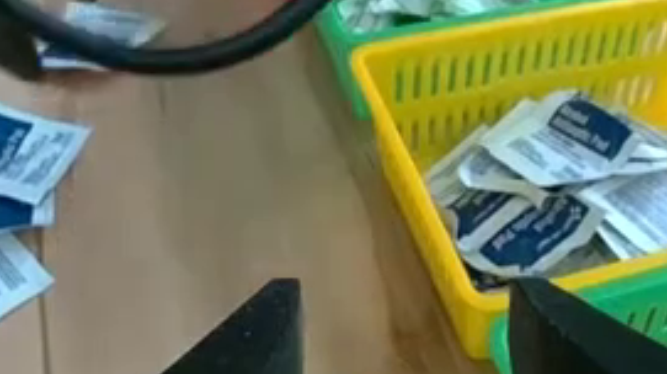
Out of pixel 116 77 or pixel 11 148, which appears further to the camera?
pixel 116 77

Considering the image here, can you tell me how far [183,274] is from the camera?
0.945ft

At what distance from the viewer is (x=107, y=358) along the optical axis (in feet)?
0.874

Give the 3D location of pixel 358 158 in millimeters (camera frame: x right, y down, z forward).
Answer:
(10, -12, 326)

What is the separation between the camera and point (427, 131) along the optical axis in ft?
1.037

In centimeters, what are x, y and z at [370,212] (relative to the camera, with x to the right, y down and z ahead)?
(1.4, 1.0, 30.8)

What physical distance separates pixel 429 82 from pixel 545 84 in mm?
52

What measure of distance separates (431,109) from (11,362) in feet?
0.572

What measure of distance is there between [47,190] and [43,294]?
0.042 metres

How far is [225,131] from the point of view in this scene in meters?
0.334

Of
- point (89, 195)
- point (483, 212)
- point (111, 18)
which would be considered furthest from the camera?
point (111, 18)

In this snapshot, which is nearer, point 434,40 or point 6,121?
point 434,40

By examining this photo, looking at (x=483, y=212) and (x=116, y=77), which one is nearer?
(x=483, y=212)

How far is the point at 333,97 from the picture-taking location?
13.71 inches

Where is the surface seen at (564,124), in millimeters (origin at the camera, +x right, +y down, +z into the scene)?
(86, -23, 295)

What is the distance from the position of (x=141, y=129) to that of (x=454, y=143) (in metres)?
0.129

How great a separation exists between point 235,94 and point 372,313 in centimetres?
12.3

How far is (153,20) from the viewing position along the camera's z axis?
379 mm

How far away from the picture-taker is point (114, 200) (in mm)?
310

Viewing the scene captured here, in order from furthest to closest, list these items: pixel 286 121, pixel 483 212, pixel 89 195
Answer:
pixel 286 121 > pixel 89 195 > pixel 483 212

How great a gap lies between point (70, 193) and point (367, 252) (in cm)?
11.8

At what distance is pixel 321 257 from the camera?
294mm

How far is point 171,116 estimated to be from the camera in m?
0.339
